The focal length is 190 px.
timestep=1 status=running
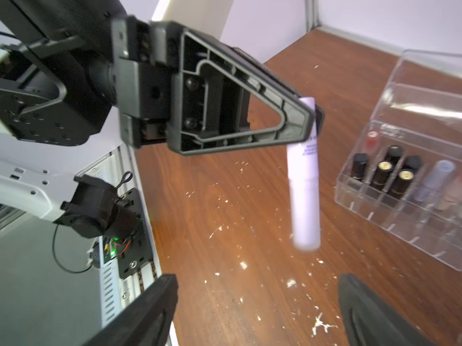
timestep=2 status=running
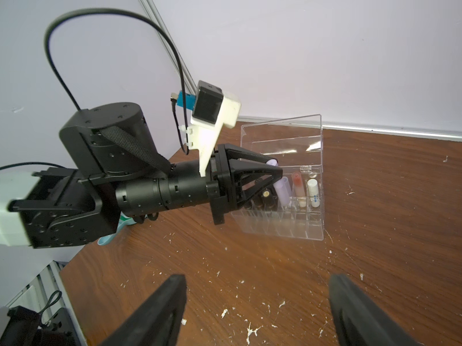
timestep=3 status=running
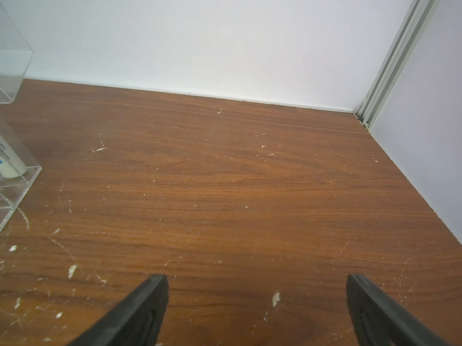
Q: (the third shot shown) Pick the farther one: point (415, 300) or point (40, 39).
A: Point (40, 39), it's more distant.
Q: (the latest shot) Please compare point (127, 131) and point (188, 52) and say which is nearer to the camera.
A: Closer: point (127, 131)
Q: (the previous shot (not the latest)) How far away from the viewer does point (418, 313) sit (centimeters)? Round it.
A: It's roughly 25cm from the lens.
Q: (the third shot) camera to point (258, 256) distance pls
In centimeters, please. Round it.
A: Estimated at 19cm.
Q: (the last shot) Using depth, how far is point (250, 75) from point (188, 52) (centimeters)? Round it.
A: About 13cm apart.
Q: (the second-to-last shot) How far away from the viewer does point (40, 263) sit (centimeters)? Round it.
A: Its depth is about 65cm.
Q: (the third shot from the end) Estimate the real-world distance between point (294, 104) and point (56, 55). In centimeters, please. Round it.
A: 19cm or so.
